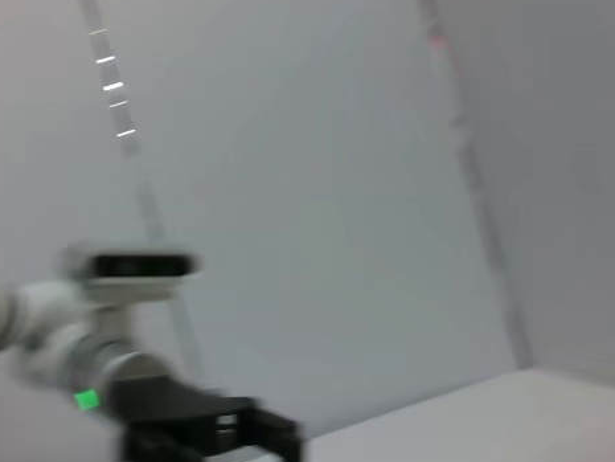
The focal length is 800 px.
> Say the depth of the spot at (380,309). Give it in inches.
Around 38.5 inches.
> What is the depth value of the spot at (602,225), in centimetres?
Around 82.6 centimetres.
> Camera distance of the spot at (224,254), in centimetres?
Around 93.1 centimetres.
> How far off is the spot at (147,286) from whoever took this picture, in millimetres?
Around 595 millimetres.
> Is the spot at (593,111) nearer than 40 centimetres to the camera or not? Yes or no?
No.
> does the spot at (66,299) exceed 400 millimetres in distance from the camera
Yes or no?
Yes.
